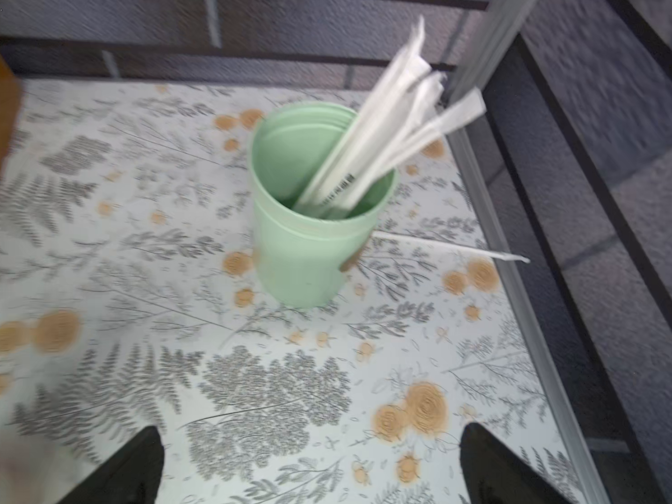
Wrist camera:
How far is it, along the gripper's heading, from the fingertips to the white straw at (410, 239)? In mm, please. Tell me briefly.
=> Looks like 291 millimeters.
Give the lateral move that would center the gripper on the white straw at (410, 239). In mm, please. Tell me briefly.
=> Approximately 125 millimeters right.
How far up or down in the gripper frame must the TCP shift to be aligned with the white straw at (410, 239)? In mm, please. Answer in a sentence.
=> Shift 50 millimeters down.
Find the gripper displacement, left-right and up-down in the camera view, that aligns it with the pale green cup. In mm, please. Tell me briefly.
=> 6 millimeters left and 2 millimeters up, roughly.
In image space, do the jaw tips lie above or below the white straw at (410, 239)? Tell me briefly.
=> In the photo, the jaw tips are below the white straw at (410, 239).
